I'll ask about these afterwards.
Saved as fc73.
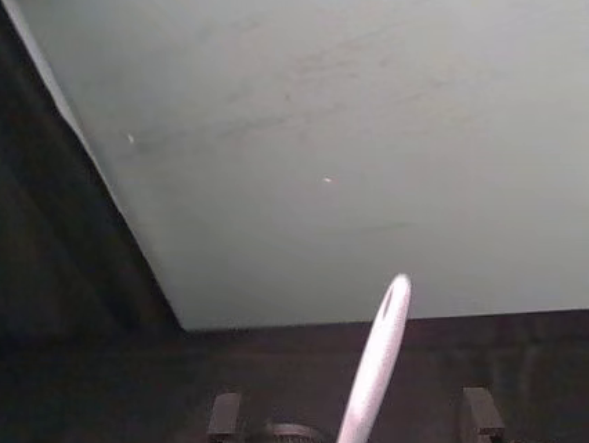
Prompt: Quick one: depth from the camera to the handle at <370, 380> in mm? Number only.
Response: 189

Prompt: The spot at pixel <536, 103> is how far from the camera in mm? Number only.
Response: 639

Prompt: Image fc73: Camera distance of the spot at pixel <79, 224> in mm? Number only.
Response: 966

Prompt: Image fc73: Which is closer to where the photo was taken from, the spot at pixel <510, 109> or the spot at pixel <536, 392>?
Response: spot at pixel <536, 392>

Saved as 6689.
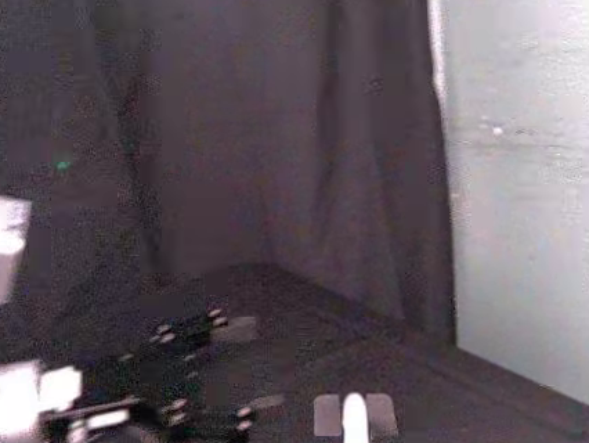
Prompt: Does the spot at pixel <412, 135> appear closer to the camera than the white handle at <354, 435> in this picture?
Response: Nope

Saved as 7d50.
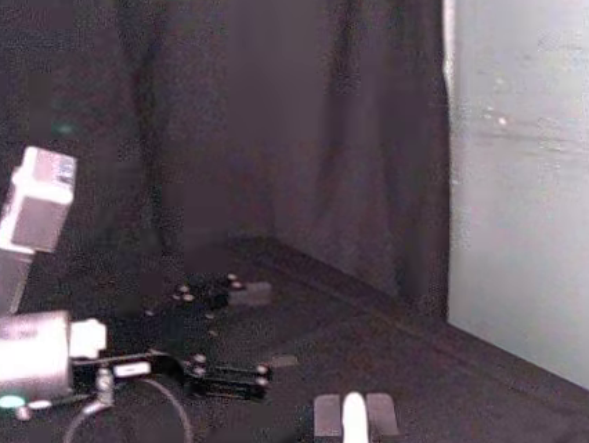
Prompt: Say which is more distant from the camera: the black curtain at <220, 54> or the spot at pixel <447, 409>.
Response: black curtain at <220, 54>

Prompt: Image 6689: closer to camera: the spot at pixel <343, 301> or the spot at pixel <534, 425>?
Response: spot at pixel <534, 425>

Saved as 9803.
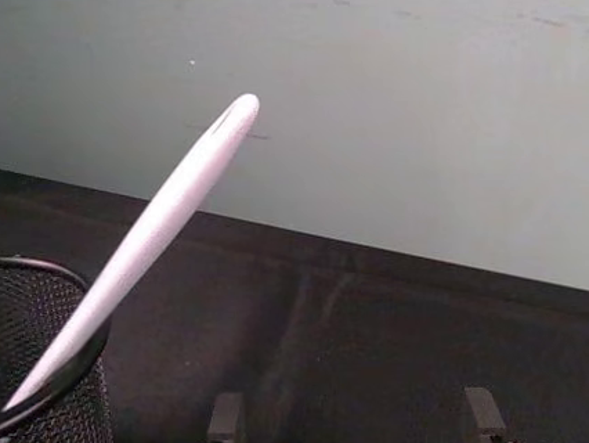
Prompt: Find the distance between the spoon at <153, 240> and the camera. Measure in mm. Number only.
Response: 143

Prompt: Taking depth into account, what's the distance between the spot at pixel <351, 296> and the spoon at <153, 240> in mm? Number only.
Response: 230

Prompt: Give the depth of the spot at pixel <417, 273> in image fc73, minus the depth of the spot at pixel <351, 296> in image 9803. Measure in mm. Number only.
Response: 464

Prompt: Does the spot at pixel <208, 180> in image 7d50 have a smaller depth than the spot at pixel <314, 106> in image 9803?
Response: Nope

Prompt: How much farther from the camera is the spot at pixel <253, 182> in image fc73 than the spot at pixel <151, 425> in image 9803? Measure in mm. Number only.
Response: 585

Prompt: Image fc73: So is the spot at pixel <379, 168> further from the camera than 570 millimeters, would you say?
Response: Yep

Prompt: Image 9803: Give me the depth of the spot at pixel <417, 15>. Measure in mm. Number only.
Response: 611

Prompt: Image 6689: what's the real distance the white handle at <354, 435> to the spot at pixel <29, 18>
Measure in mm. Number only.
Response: 717

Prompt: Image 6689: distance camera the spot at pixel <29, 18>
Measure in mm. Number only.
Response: 687

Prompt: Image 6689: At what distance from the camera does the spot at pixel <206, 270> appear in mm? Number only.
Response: 898

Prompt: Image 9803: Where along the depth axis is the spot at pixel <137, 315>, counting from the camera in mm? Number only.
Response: 339

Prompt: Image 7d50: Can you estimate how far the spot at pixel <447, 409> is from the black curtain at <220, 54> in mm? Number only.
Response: 586

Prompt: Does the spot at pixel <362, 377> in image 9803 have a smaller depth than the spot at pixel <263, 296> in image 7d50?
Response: Yep

